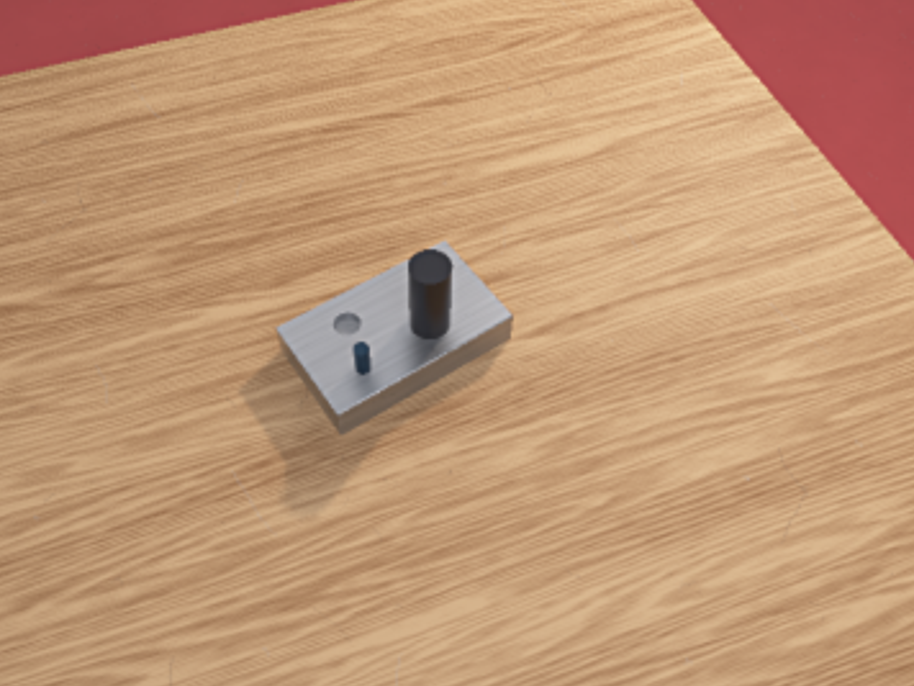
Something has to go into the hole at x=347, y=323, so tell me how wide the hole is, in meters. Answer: ~0.012 m
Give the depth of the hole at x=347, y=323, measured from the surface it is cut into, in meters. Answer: ~0.005 m
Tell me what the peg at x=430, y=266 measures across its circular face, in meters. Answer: ~0.018 m
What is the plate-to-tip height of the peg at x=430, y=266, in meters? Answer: ~0.037 m
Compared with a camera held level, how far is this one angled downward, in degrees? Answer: ~55 deg
